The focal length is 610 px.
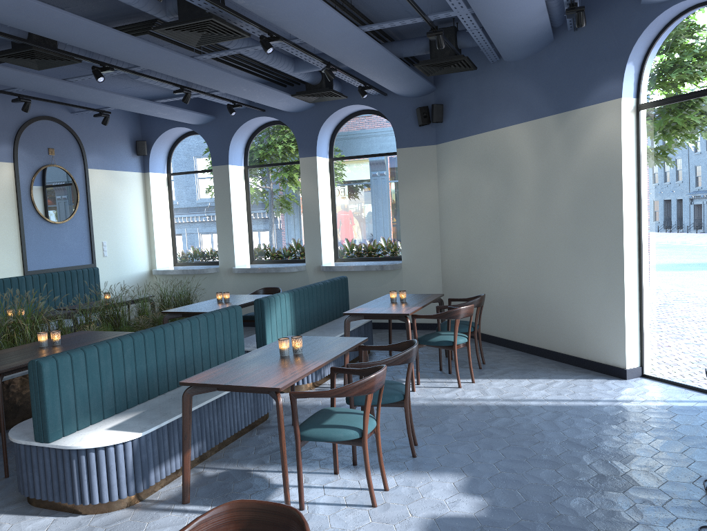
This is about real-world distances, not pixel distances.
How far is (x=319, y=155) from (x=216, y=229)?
8.27ft

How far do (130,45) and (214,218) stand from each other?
17.1ft

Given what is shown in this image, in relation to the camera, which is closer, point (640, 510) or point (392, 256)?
point (640, 510)

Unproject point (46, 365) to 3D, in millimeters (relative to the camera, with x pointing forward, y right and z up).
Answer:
(3618, -1814, -590)

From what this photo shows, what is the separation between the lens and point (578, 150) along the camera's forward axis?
6263 mm

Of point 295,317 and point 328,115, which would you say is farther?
point 328,115

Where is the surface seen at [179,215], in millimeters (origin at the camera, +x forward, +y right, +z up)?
(11093, -3159, 907)

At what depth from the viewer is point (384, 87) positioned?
8.97m

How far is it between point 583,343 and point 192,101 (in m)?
7.25

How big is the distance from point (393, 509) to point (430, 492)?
309 millimetres

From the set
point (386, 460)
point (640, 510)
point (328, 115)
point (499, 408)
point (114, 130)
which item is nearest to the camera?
point (640, 510)

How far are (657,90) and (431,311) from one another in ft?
14.5

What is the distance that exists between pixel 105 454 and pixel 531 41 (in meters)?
5.39

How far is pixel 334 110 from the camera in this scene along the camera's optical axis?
928 centimetres

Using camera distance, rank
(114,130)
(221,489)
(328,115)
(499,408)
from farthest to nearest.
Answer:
(114,130), (328,115), (499,408), (221,489)

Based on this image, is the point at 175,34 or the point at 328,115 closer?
the point at 175,34

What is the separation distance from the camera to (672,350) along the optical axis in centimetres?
567

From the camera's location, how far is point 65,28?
512 centimetres

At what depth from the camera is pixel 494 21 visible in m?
5.54

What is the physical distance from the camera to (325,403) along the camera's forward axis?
5.66 meters

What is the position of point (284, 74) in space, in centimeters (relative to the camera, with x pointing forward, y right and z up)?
(874, -99, 273)

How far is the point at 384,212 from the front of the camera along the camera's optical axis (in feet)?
31.7

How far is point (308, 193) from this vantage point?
9565mm
